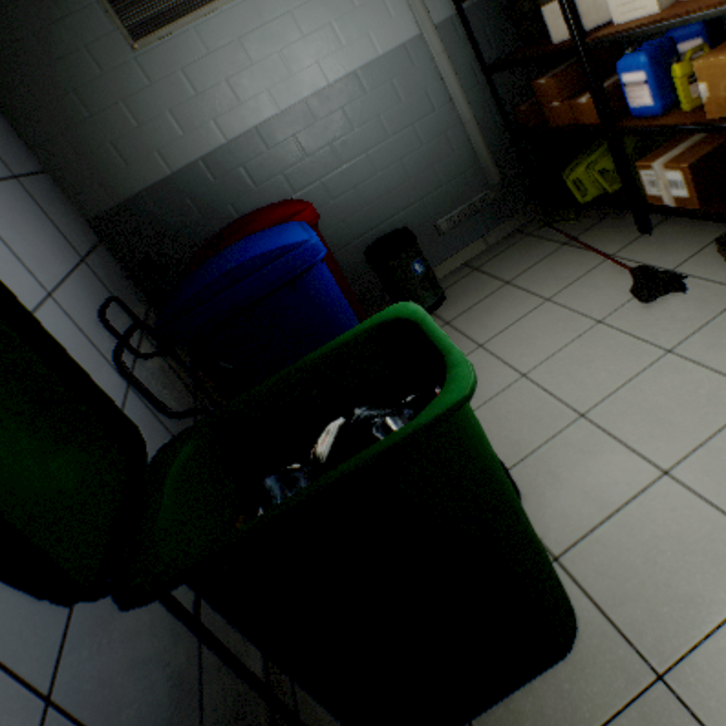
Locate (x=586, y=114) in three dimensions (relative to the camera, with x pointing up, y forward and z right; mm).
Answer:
(1511, 3292, 1353)

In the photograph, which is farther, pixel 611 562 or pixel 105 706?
pixel 611 562

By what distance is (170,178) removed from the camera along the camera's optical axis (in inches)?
151

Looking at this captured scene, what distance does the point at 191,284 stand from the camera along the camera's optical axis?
9.20 feet

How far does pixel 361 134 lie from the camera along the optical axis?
13.2 ft

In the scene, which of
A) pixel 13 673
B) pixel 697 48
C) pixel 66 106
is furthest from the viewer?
pixel 66 106

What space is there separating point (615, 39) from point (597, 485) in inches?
85.0

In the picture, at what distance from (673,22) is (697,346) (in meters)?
1.41

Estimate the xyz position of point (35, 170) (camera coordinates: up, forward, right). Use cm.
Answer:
(110, 344, -181)

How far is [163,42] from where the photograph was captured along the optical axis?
3.56 meters

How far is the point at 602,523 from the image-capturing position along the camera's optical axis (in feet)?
6.56

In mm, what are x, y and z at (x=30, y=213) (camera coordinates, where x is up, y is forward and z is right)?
(727, 2899, -1545)

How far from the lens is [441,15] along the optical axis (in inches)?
152

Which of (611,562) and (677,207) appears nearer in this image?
(611,562)

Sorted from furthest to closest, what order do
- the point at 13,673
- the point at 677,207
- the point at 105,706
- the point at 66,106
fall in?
the point at 66,106 > the point at 677,207 > the point at 105,706 > the point at 13,673

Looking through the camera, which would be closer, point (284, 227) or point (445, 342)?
point (445, 342)

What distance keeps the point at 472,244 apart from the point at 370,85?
1.40 m

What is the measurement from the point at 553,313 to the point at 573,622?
1971mm

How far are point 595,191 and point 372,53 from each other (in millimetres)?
1778

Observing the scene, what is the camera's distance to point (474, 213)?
4.35 m

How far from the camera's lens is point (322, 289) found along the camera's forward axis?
8.87ft

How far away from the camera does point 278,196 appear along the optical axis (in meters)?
4.03

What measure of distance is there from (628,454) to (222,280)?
181 cm
